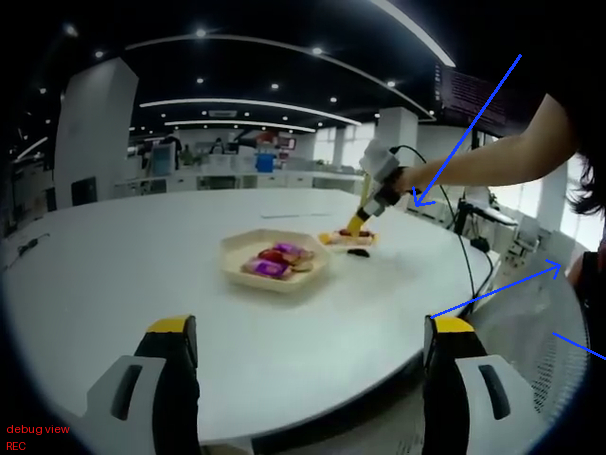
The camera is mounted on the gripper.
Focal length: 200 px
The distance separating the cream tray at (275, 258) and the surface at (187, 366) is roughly 283 millimetres.
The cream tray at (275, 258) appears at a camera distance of 343 millimetres.
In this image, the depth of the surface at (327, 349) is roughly 199 millimetres.
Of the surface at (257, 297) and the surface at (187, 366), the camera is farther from the surface at (257, 297).
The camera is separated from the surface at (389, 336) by 219 millimetres.
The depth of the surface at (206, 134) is 4985 millimetres.
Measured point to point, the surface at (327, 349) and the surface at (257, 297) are 129 millimetres apart.
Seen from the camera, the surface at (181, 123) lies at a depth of 4660 millimetres.
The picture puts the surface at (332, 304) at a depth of 279 millimetres.
